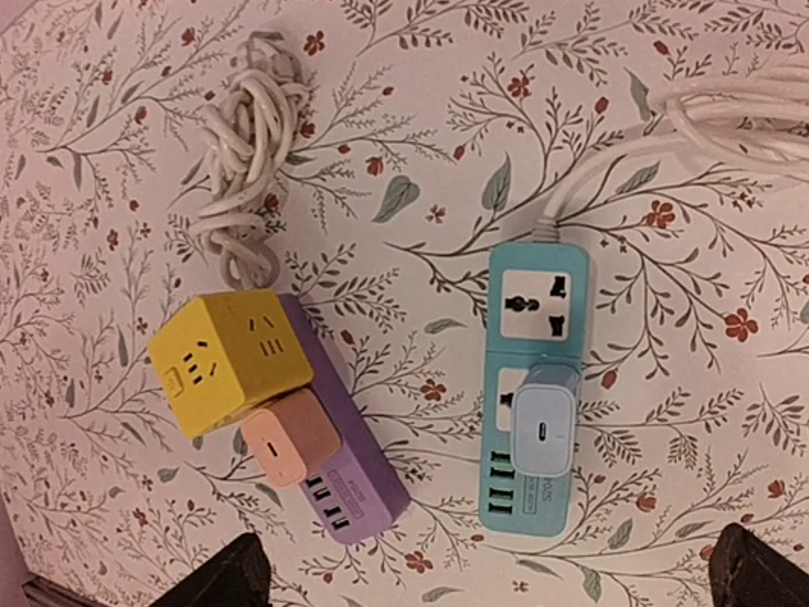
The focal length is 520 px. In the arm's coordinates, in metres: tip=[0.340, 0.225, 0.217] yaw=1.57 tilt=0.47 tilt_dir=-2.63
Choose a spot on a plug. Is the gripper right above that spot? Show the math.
Plug: at (544, 407)
Where the gripper would land: (558, 413)
Error right in the picture ≈ -0.006 m
Error up in the picture ≈ 0.002 m
Picture right, in the arm's axes = (cos(yaw), sin(yaw)) = (cos(1.57), sin(1.57)) = (0.001, 1.000)
Picture up, in the arm's axes = (-sin(yaw), cos(yaw)) = (-1.000, 0.001)
Move = error right × picture right + error up × picture up = -0.006 × (0.001, 1.000) + 0.002 × (-1.000, 0.001) = (-0.002, -0.006) m
Goal = tip + move = (0.340, 0.225) + (-0.002, -0.006) = (0.338, 0.219) m
Length of the move = √((-0.002)² + (-0.006)²) = 0.006 m
Lined up (within 0.02 m)? 0.006 < 0.02, so yes
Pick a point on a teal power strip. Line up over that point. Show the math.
Teal power strip: at (537, 279)
Where the gripper would land: (558, 413)
Error right in the picture ≈ -0.014 m
Error up in the picture ≈ 0.057 m
Picture right, in the arm's axes = (cos(yaw), sin(yaw)) = (cos(1.57), sin(1.57)) = (0.001, 1.000)
Picture up, in the arm's axes = (-sin(yaw), cos(yaw)) = (-1.000, 0.001)
Move = error right × picture right + error up × picture up = -0.014 × (0.001, 1.000) + 0.057 × (-1.000, 0.001) = (-0.057, -0.014) m
Goal = tip + move = (0.340, 0.225) + (-0.057, -0.014) = (0.283, 0.211) m
Length of the move = √((-0.057)² + (-0.014)²) = 0.059 m
Lined up already (within 0.02 m)? 0.059 ≥ 0.02, so no
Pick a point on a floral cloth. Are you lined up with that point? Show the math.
Floral cloth: at (774, 386)
Where the gripper would land: (558, 413)
Error right in the picture ≈ 0.119 m
Error up in the picture ≈ -0.005 m (measured in the arm's xy plane; from this camera angle, the point appears above the landing spot)
Picture right, in the arm's axes = (cos(yaw), sin(yaw)) = (cos(1.57), sin(1.57)) = (0.001, 1.000)
Picture up, in the arm's axes = (-sin(yaw), cos(yaw)) = (-1.000, 0.001)
Move = error right × picture right + error up × picture up = 0.119 × (0.001, 1.000) + (-0.005) × (-1.000, 0.001) = (0.005, 0.119) m
Goal = tip + move = (0.340, 0.225) + (0.005, 0.119) = (0.345, 0.344) m
Length of the move = √(0.005² + 0.119²) = 0.119 m
Lined up (within 0.02 m)? 0.119 ≥ 0.02, so no
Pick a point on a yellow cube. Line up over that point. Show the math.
Yellow cube: at (229, 354)
Where the gripper would land: (558, 413)
Error right in the picture ≈ -0.150 m
Error up in the picture ≈ 0.025 m
Picture right, in the arm's axes = (cos(yaw), sin(yaw)) = (cos(1.57), sin(1.57)) = (0.001, 1.000)
Picture up, in the arm's axes = (-sin(yaw), cos(yaw)) = (-1.000, 0.001)
Move = error right × picture right + error up × picture up = -0.150 × (0.001, 1.000) + 0.025 × (-1.000, 0.001) = (-0.025, -0.150) m
Goal = tip + move = (0.340, 0.225) + (-0.025, -0.150) = (0.315, 0.075) m
Length of the move = √((-0.025)² + (-0.150)²) = 0.152 m
Lined up already (within 0.02 m)? 0.152 ≥ 0.02, so no
